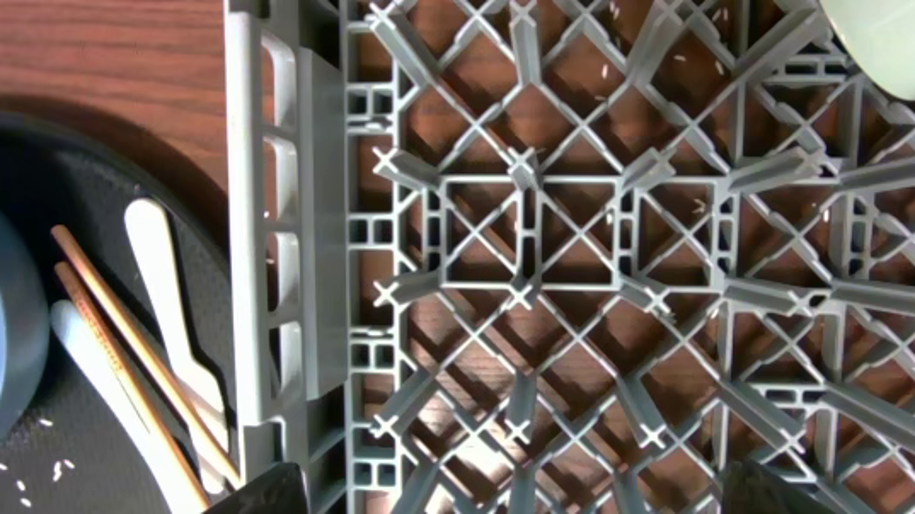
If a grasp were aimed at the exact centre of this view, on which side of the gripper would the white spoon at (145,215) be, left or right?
left
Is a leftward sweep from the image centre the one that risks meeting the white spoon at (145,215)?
yes
